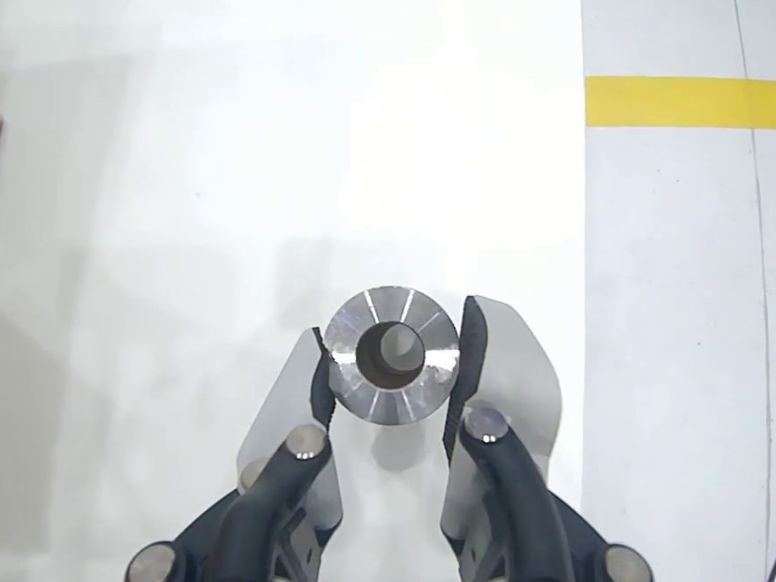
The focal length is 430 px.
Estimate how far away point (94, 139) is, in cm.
18.0
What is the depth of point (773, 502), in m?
0.672
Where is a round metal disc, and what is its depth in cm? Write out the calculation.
Pixel: (391, 343)
Opposite edges: (382, 287), (404, 423)
Size in pixels = sqrt((404 - 382)^2 + (423 - 287)^2) = 138 px
Actual size: about 3.5 cm
Depth = focal length * actual size / size in pixels = 430 * 3.5 / 138 = 10.9 cm
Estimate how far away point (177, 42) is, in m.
0.179
